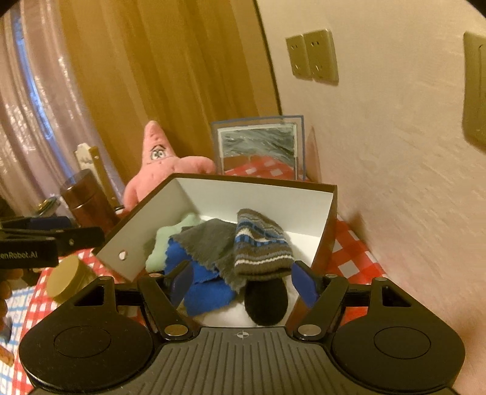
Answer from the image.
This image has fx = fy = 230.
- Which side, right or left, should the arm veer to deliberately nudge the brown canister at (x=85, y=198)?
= left
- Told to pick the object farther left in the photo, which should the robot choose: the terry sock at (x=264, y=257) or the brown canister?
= the brown canister
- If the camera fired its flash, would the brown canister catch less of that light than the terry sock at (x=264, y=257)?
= yes
